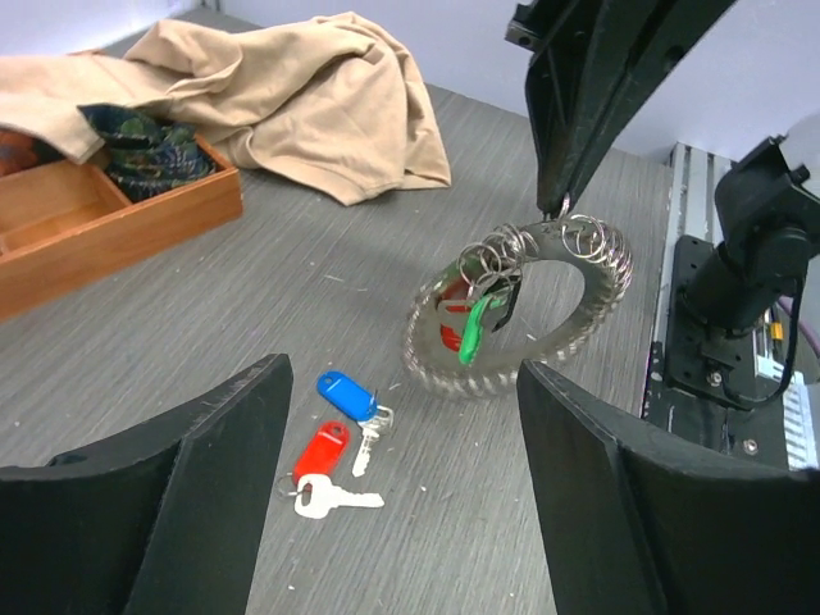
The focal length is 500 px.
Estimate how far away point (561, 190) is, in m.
0.24
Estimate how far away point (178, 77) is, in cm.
48.7
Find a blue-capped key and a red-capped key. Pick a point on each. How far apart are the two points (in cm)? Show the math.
Blue-capped key: at (356, 402), depth ~ 34.7 cm
Red-capped key: at (323, 454), depth ~ 32.2 cm
Gap in the image plane ~ 3.4 cm
Depth gap = 34.7 - 32.2 = 2.5 cm
Straight-line distance = sqrt(gap in the image plane**2 + depth gap**2) = sqrt(3.4**2 + 2.5**2) = 4.2 cm
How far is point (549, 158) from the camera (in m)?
0.24
